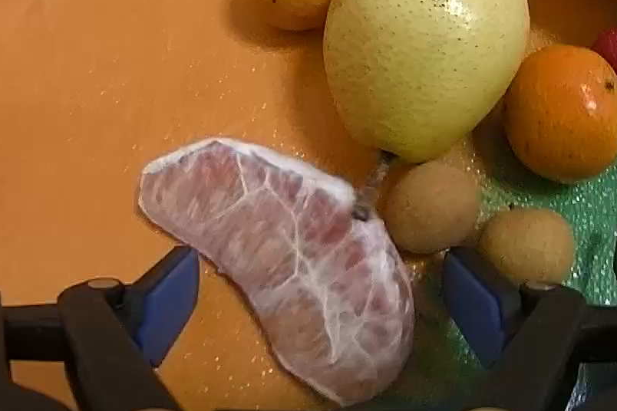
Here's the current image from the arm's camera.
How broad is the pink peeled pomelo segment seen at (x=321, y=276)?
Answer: 42 mm
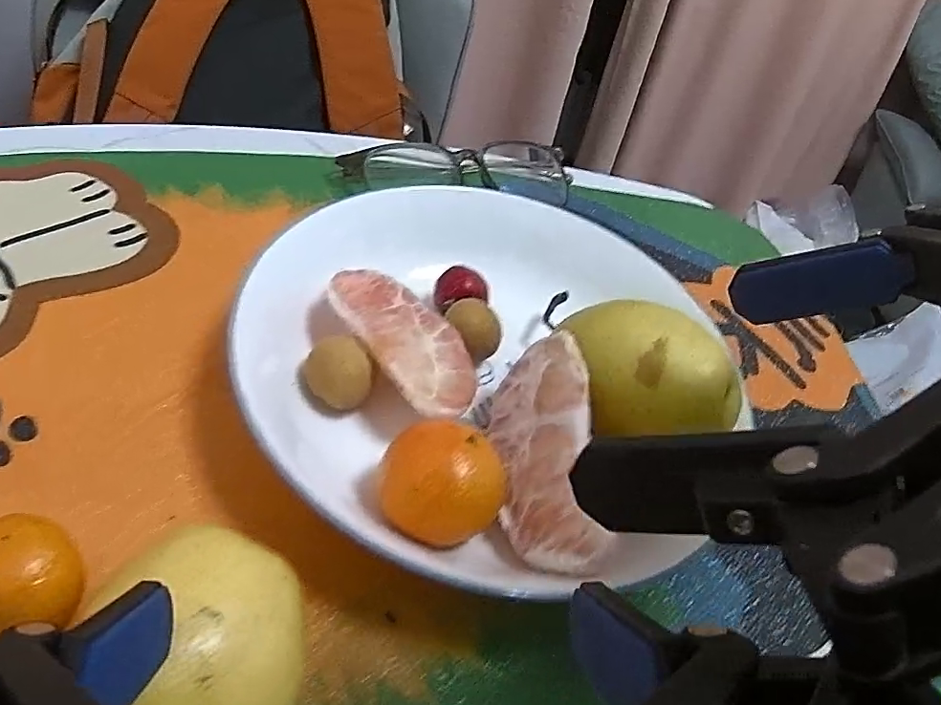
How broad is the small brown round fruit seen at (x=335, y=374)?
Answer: 27 mm
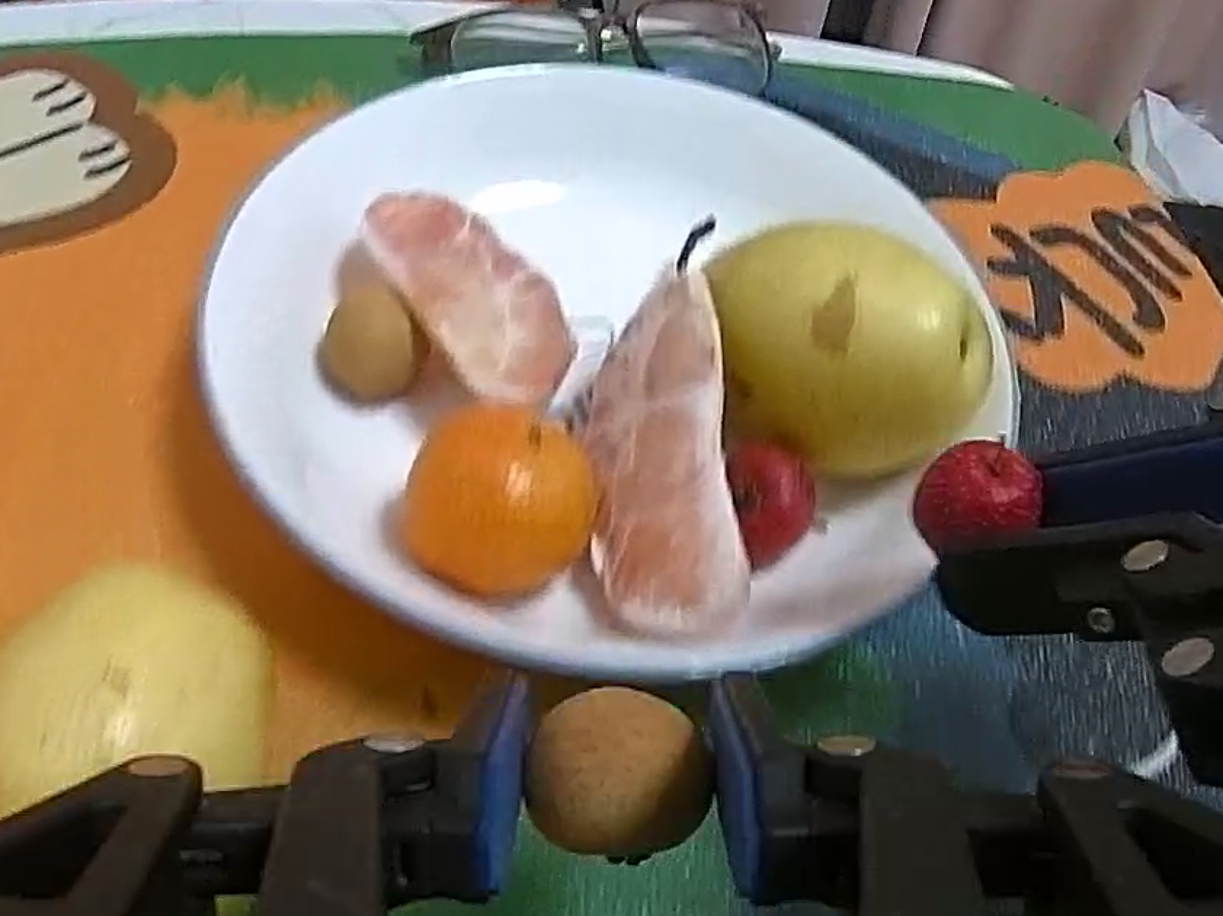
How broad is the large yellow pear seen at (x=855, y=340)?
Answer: 63 mm
